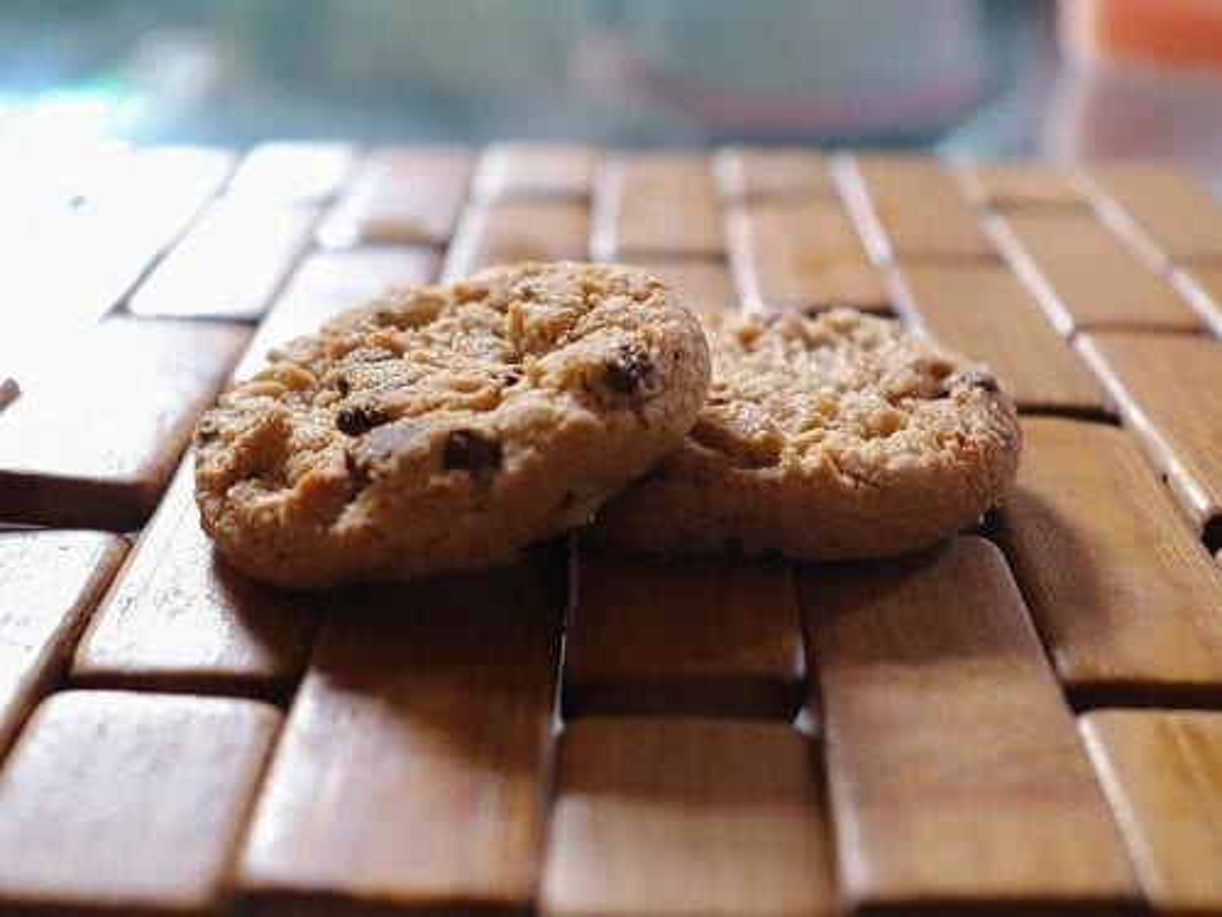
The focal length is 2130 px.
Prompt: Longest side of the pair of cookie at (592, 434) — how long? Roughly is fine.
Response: ~9 centimetres

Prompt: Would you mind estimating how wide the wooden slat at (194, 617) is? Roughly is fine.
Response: ~2 centimetres

